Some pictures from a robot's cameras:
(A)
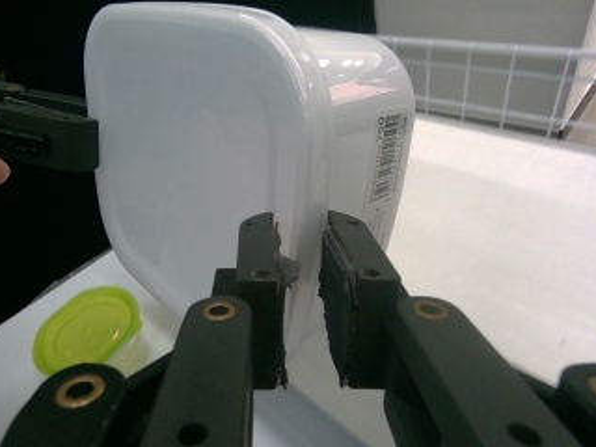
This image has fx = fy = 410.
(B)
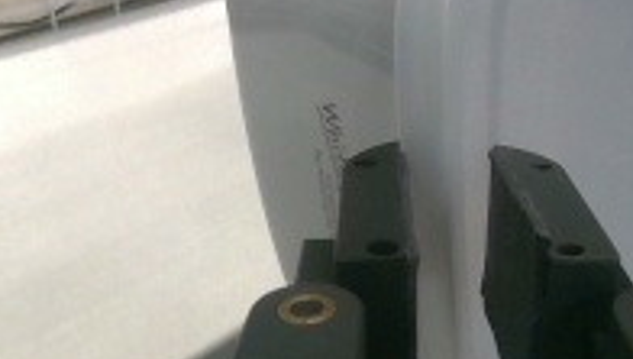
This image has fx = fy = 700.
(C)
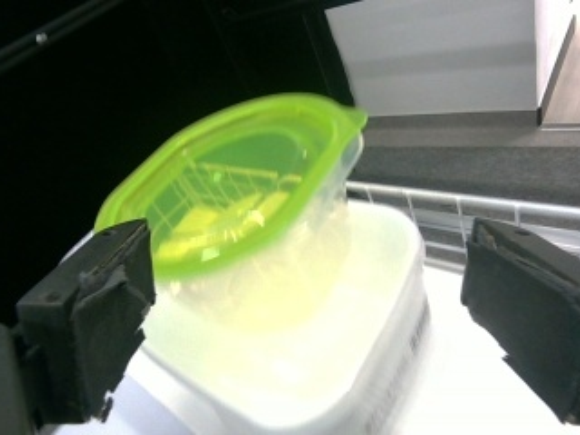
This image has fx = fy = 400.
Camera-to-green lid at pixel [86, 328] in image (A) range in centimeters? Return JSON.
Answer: {"answer_cm": 38.6}
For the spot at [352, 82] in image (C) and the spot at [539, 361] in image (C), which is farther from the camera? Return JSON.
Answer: {"answer": "spot at [352, 82] in image (C)"}
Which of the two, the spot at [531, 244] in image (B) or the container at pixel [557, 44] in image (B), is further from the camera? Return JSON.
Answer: {"answer": "container at pixel [557, 44] in image (B)"}
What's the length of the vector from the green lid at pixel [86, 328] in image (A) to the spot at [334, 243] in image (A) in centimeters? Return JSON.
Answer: {"answer_cm": 37.9}
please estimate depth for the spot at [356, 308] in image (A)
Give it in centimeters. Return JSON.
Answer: {"answer_cm": 7.6}
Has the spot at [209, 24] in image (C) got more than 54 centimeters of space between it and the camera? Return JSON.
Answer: {"answer": true}
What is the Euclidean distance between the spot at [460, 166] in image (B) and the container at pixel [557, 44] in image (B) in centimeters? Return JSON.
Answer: {"answer_cm": 5.0}
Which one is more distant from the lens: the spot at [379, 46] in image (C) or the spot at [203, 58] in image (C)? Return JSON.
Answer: {"answer": "spot at [379, 46] in image (C)"}
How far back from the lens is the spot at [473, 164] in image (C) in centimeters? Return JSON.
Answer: {"answer_cm": 150.9}
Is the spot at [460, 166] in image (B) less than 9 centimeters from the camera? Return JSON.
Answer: {"answer": false}
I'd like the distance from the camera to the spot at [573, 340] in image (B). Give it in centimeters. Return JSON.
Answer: {"answer_cm": 7.7}
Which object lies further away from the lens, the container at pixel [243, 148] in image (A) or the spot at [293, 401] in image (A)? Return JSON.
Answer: {"answer": "spot at [293, 401] in image (A)"}
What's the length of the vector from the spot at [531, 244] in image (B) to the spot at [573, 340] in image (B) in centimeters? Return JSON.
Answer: {"answer_cm": 1.3}
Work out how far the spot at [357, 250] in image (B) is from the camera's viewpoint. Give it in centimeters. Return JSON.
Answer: {"answer_cm": 8.1}
